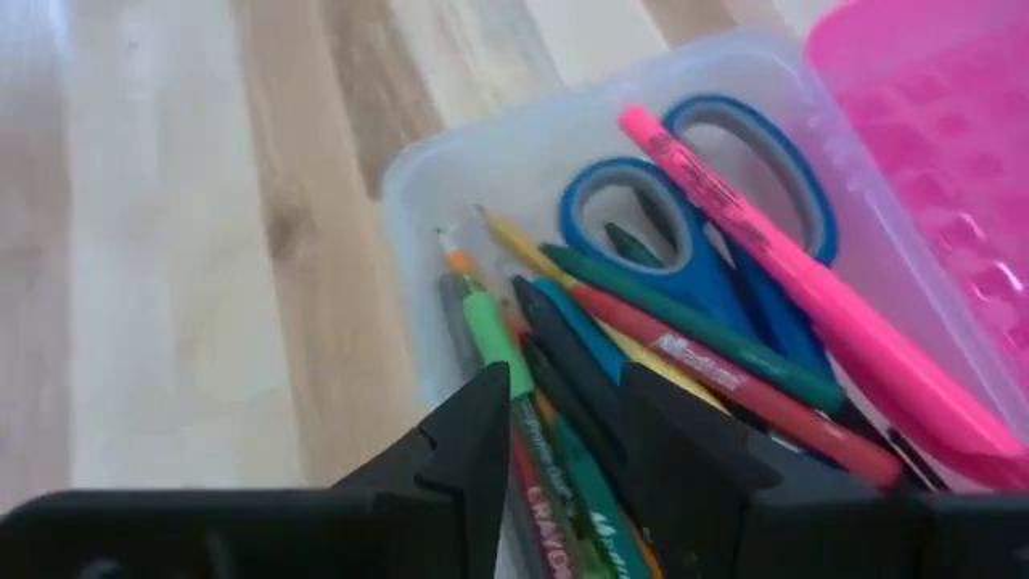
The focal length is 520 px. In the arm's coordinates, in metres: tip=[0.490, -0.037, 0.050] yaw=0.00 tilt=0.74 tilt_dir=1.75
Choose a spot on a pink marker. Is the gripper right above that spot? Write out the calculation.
Pink marker: pixel (772, 242)
Going straight down, the gripper lands at: (577, 413)
Gap right in the picture ~ 0.055 m
Gap up in the picture ~ 0.041 m
Picture right, in the arm's axes = (cos(yaw), sin(yaw)) = (cos(0.00), sin(0.00)) = (1.000, 0.000)
Picture up, in the arm's axes = (-sin(yaw), cos(yaw)) = (0.000, 1.000)
Move = gap right * picture right + gap up * picture up = 0.055 * (1.000, 0.000) + 0.041 * (0.000, 1.000) = (0.055, 0.041) m
New position = tip + move = (0.490, -0.037) + (0.055, 0.041) = (0.545, 0.004) m
Length of the move = sqrt(0.055**2 + 0.041**2) = 0.069 m
Lined up (within 0.02 m)? 0.069 >= 0.02, so no
